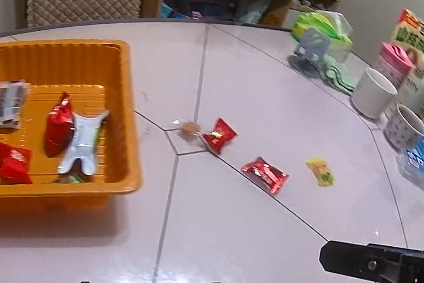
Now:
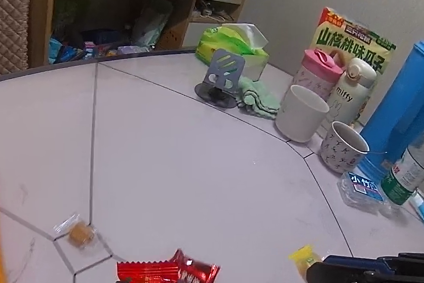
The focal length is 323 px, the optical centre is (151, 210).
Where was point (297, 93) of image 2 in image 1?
[371, 74]
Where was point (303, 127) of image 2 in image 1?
[373, 105]
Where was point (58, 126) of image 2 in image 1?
[174, 61]
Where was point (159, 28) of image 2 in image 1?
[261, 10]
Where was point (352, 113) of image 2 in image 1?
[417, 103]
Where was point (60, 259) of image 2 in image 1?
[168, 143]
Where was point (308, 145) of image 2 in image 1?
[376, 122]
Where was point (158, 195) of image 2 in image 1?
[248, 121]
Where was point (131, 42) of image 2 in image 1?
[234, 19]
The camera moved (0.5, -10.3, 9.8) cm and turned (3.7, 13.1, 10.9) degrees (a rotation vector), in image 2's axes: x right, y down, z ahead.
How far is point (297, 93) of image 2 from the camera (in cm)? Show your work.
In image 1: (371, 74)
Lens distortion: too large to triangulate
Estimated depth ≈ 53.9 cm
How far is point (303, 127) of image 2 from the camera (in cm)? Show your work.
In image 1: (373, 105)
Lens distortion: too large to triangulate
Estimated depth ≈ 52.8 cm
